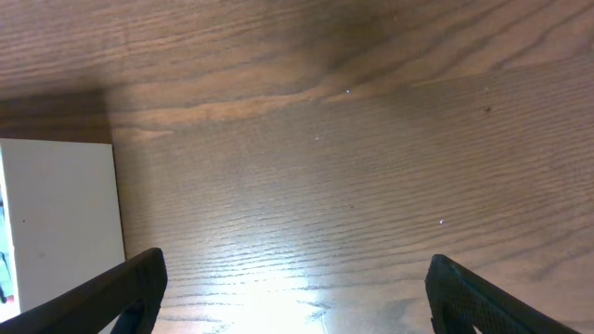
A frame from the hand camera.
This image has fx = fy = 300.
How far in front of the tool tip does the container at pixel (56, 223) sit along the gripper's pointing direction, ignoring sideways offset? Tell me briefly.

Still 10.2cm.

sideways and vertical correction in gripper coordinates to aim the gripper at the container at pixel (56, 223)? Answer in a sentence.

Go 16.9cm left and 5.3cm down.

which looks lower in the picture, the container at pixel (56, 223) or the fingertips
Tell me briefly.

The fingertips are lower in the picture.

